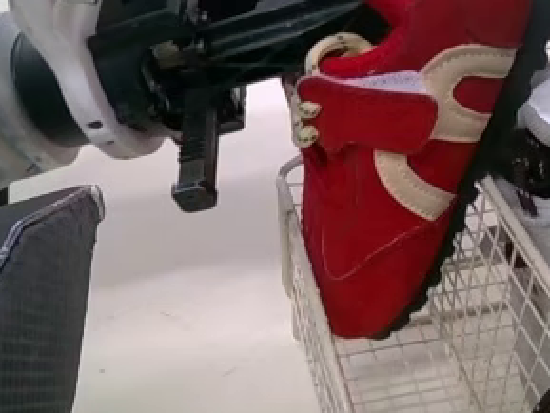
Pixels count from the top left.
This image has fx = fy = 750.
Does pixel 166,314 lie beyond 67 cm of the camera?
Options: No | Yes
No
Looking at this photo, what's the depth of pixel 467,191?
Options: 22.0 cm | 5.4 cm | 8.7 cm | 13.8 cm
22.0 cm
how about pixel 518,242, is it farther than 50 cm from the camera
Options: No | Yes
No
Of pixel 316,214 and pixel 235,387, which is a longer way from the camera?
Options: pixel 316,214 | pixel 235,387
pixel 235,387
I'd like to know the distance between pixel 18,145 and pixel 61,341.
Options: 78.4 cm | 19.4 cm | 39.0 cm
19.4 cm
How far are pixel 235,387 and pixel 166,314 from each other?
Options: 2.9 cm | 4.2 cm | 5.9 cm
5.9 cm
Tell me the distance from the viewpoint to pixel 18,145.
Options: 45.7 cm | 26.4 cm
26.4 cm
